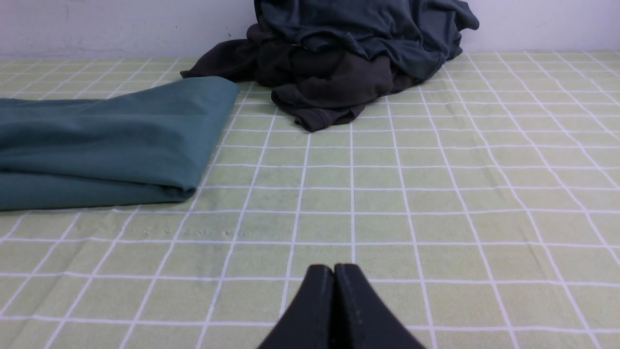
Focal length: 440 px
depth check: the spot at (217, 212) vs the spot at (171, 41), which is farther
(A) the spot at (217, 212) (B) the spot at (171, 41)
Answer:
(B) the spot at (171, 41)
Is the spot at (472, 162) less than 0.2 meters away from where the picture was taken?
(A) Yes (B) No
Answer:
(B) No
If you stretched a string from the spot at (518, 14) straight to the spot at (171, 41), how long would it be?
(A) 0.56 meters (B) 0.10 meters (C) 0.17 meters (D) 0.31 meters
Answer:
(A) 0.56 meters
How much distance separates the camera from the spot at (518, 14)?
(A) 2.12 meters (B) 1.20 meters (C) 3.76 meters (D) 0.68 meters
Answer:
(D) 0.68 meters
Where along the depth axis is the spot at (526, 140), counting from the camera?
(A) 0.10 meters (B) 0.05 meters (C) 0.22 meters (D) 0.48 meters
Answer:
(D) 0.48 meters
